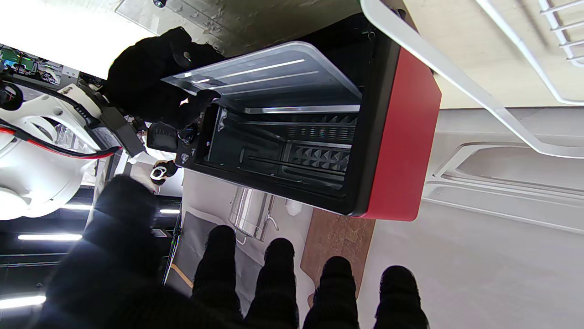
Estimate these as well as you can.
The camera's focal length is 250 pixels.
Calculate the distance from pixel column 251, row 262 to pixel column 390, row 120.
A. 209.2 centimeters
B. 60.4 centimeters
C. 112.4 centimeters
B. 60.4 centimeters
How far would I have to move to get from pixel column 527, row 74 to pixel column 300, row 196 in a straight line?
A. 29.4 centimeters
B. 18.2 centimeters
A. 29.4 centimeters
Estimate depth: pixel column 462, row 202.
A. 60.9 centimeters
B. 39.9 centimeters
B. 39.9 centimeters
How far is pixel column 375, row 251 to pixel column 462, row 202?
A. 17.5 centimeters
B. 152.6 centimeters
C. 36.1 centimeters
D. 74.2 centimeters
A. 17.5 centimeters
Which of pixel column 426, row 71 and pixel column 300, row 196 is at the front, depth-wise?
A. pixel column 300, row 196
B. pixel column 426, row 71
A. pixel column 300, row 196
